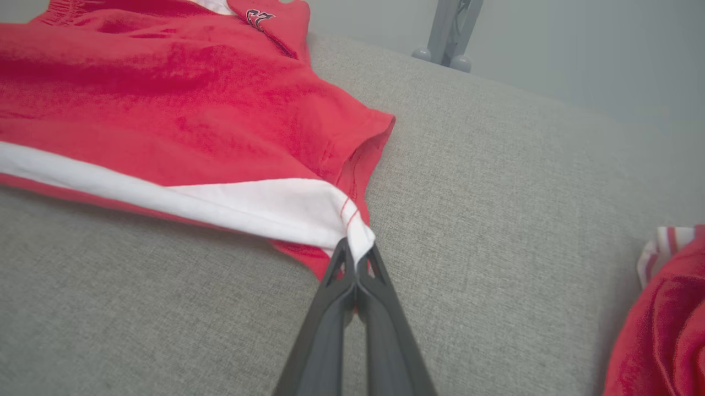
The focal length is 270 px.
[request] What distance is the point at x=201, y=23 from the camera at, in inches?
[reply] That's 9.1 inches.
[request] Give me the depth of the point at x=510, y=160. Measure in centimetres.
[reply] The point at x=510, y=160 sits about 19.0 centimetres away.
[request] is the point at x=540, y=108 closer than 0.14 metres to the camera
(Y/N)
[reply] N
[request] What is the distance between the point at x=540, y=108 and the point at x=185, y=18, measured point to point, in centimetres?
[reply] Around 32.8 centimetres, point to point.
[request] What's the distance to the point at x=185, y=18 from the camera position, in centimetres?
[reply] 23.9 centimetres, roughly.
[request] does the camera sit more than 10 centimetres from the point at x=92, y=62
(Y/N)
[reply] Y
